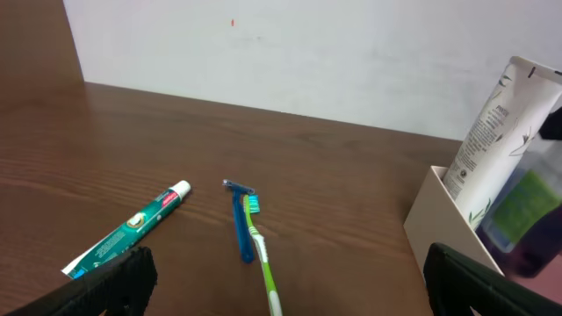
Input: Sideways distance, fingertips to the teal toothpaste tube?
Output: Left: 15.7 centimeters.
Input: Please report the distance between the fingertips and the green toothbrush.
Output: Roughly 26.6 centimeters.
Input: Is the white cap less than 45 centimeters away from the gripper tips or not? Yes or no?
Output: Yes.
Input: Given the gripper's current pointing direction, how far ahead of the fingertips is the teal toothpaste tube?
Output: Roughly 14.9 centimeters.
